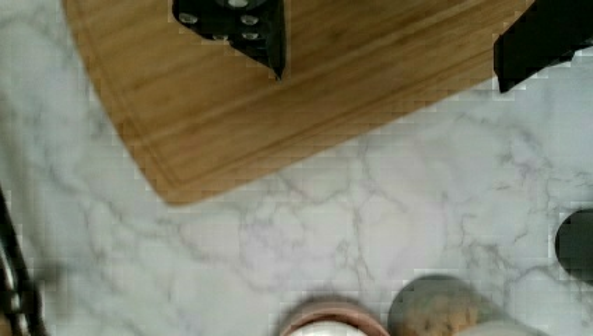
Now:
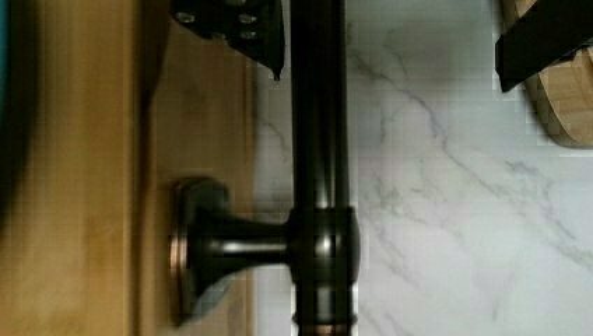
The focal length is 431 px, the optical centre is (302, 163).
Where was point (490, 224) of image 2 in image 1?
[155, 258]
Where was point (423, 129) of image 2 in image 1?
[107, 216]
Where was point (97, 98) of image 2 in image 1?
out of view
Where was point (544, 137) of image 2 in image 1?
[170, 204]
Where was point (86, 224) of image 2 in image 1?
out of view
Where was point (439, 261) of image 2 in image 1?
[135, 286]
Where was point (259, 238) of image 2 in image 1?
out of view
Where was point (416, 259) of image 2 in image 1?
[122, 289]
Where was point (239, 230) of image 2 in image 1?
out of view
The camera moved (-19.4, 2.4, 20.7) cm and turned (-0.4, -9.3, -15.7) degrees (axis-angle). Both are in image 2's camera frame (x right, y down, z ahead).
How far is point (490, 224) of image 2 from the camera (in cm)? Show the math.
Match in image 1: (155, 258)
Lens distortion: small
Corrected for the turn = (155, 258) rotated by (0.4, 9.3, 15.7) degrees = (210, 219)
Disparity in x = 210 − 490 = -280 px
Pixels from centre = 210 − 302 = -92 px
Depth = (focal length × move right − pixels from centre × move ahead) ÷ disparity = (431 × (-19.4) − (-92) × 20.7) ÷ (-280) = (-8361.4 − (-1904.4)) ÷ (-280) = -6457 ÷ (-280) = 23.1 cm
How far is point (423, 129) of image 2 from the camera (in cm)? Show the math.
Match in image 1: (107, 216)
Lens distortion: small
Corrected for the turn = (107, 216) rotated by (0.4, 9.3, 15.7) degrees = (179, 168)
Disparity in x = 179 − 423 = -244 px
Pixels from centre = 179 − 302 = -123 px
Depth = (focal length × move right − pixels from centre × move ahead) ÷ disparity = (431 × (-19.4) − (-123) × 20.7) ÷ (-244) = (-8361.4 − (-2546.1)) ÷ (-244) = -5815.3 ÷ (-244) = 23.8 cm
